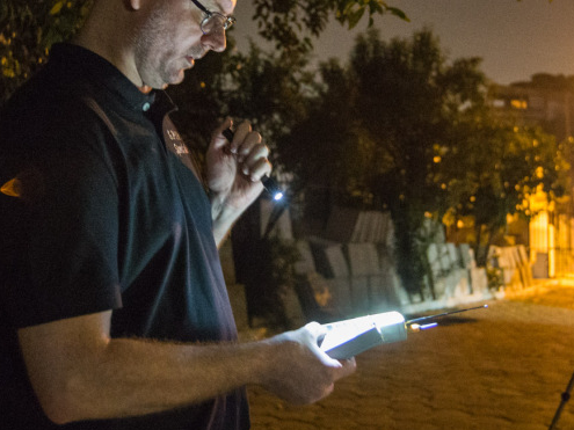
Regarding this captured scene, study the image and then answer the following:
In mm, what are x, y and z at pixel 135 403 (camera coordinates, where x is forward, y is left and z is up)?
(1213, 270, -338)

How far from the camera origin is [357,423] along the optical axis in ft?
19.9

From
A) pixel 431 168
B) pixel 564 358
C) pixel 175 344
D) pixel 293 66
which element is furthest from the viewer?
pixel 431 168

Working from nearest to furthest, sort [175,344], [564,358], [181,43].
[175,344] → [181,43] → [564,358]

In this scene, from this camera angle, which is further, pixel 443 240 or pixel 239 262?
pixel 443 240

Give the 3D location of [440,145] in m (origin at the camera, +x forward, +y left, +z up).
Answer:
(16.32, -3.93, 1.78)

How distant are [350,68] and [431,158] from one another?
3405 mm

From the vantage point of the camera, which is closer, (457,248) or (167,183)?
(167,183)

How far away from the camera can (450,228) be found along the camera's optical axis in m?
21.9

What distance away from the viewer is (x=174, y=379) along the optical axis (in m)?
1.23

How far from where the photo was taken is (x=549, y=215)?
849 inches

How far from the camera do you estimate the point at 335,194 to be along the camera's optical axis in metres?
15.0

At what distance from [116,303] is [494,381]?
7275mm

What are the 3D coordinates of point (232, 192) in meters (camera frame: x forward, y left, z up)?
(2.11, 0.17, 0.07)

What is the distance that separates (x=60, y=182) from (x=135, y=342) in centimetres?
32

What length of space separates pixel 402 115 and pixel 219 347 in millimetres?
15935

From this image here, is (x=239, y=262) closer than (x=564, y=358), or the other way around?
(x=564, y=358)

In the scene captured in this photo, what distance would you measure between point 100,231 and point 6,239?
166 millimetres

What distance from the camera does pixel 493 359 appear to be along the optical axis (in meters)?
9.04

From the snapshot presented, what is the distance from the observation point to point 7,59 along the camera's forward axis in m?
6.72

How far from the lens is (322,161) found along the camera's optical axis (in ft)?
41.9

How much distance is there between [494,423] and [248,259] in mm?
6378

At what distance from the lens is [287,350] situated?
1.35 m
